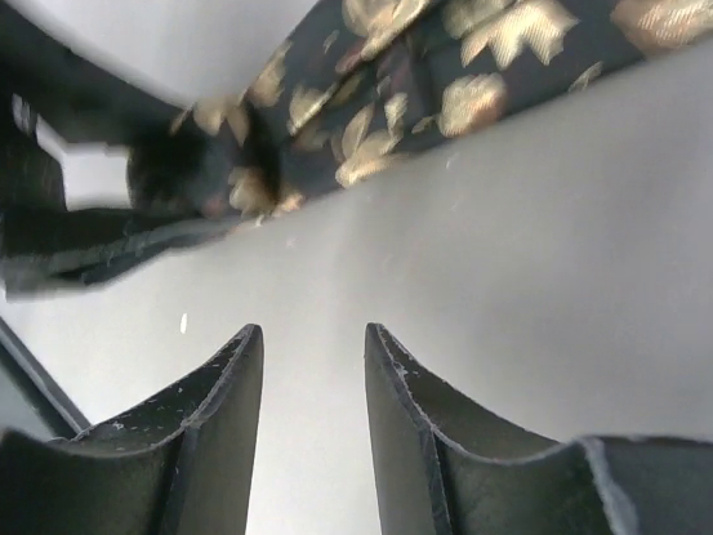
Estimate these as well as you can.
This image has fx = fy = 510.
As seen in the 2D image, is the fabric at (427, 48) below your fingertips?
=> No
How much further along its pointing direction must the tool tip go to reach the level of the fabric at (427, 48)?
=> ~8.7 centimetres
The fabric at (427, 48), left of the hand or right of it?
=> Right
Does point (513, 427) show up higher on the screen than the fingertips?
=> No
